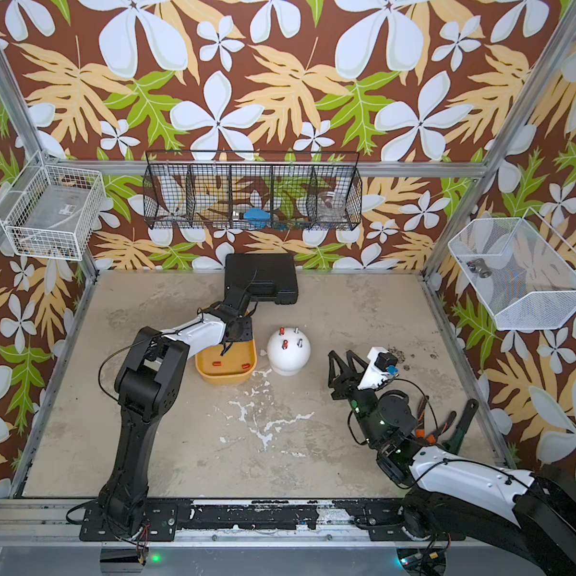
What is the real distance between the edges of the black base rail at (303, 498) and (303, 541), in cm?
7.9
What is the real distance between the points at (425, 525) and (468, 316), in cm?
64.6
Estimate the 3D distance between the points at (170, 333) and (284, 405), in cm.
44.0
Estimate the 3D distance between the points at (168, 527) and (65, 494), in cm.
25.3
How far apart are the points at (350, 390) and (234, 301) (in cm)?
32.7
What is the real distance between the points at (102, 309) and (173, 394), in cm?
63.6
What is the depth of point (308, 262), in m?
1.242
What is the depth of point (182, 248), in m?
1.195
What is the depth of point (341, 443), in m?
0.870
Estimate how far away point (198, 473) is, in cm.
82.2
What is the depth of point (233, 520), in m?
0.763
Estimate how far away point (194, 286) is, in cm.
119.4
